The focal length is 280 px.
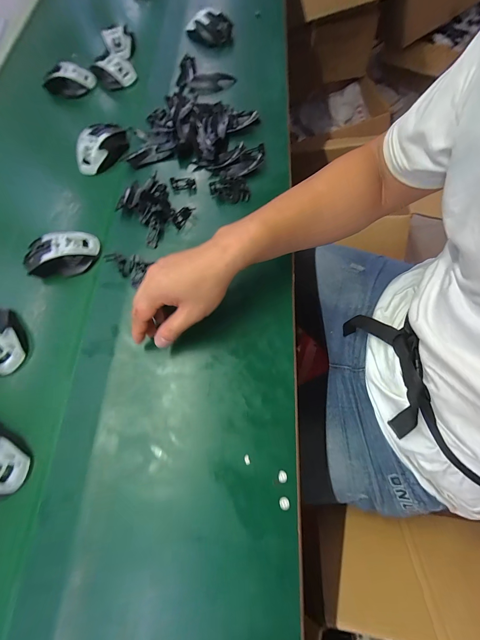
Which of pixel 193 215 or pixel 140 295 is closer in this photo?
pixel 140 295

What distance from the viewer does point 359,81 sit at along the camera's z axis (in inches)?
49.22

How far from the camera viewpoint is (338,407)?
1.506 ft

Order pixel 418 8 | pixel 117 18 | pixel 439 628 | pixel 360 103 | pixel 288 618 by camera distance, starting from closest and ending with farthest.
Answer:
pixel 288 618 → pixel 439 628 → pixel 117 18 → pixel 418 8 → pixel 360 103

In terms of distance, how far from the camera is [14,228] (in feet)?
3.00

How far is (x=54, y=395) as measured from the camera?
14.65 inches

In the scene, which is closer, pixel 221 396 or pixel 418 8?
pixel 221 396

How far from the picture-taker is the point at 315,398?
549mm

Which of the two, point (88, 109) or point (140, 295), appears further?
point (88, 109)

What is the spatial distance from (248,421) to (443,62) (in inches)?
70.80

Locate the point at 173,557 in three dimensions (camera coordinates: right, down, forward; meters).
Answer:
(-0.072, 0.255, 0.298)

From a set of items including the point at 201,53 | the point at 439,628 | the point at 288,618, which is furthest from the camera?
the point at 201,53

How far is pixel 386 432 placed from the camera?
393 millimetres

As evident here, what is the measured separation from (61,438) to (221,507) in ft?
0.71

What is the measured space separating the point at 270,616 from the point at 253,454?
0.475ft

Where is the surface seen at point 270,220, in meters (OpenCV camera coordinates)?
(0.035, -0.115, 0.320)

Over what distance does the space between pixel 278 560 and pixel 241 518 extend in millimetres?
54

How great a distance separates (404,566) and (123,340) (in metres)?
0.54

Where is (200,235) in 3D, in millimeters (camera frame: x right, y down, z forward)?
(-66, -142, 464)

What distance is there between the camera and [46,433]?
1.153 feet

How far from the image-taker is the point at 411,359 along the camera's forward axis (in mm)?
327

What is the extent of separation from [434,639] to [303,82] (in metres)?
1.59

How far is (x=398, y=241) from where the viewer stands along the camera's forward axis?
66.2 cm
